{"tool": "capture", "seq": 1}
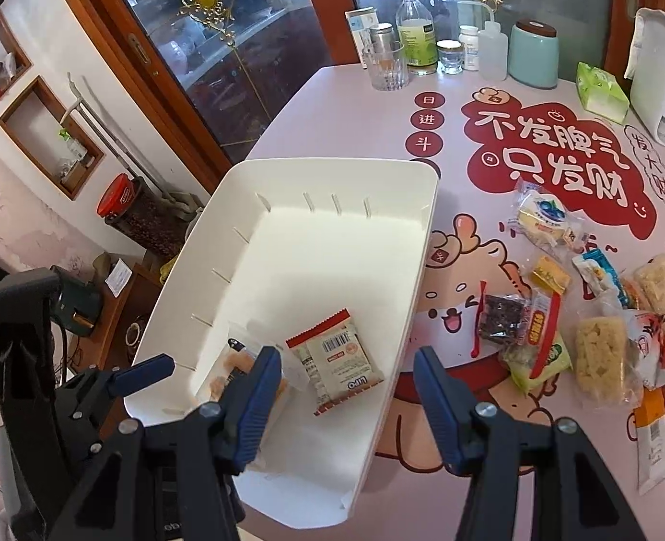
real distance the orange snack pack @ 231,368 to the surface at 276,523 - 17 cm
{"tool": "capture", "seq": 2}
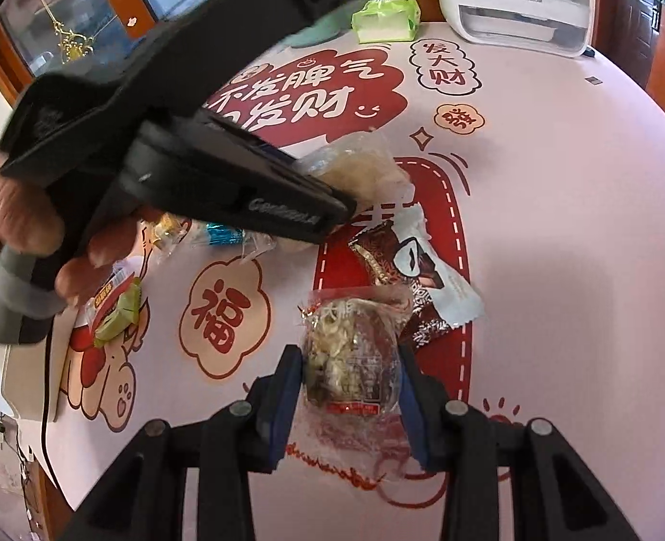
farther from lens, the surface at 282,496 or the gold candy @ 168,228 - the gold candy @ 168,228
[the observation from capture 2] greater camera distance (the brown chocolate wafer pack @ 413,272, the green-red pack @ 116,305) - the green-red pack
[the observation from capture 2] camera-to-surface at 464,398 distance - 13 cm
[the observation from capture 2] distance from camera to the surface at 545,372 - 12 cm
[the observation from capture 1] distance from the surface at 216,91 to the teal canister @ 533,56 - 92 cm
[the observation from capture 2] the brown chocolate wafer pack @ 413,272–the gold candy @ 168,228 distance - 21 cm
